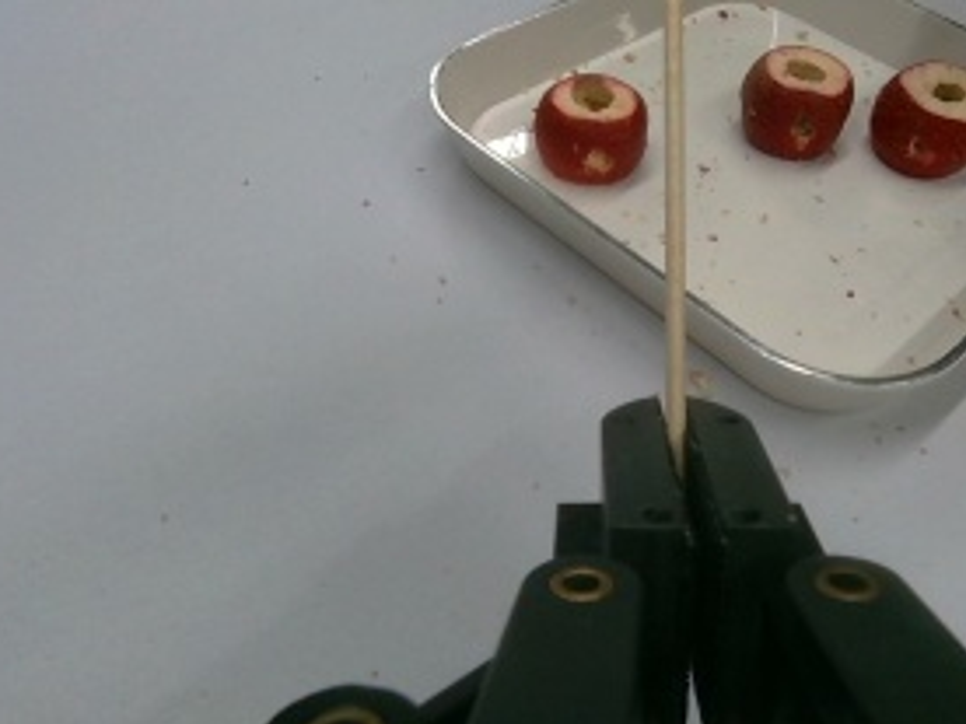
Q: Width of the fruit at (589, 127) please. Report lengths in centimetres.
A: 2.8cm
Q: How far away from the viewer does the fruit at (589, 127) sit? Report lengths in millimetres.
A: 184mm
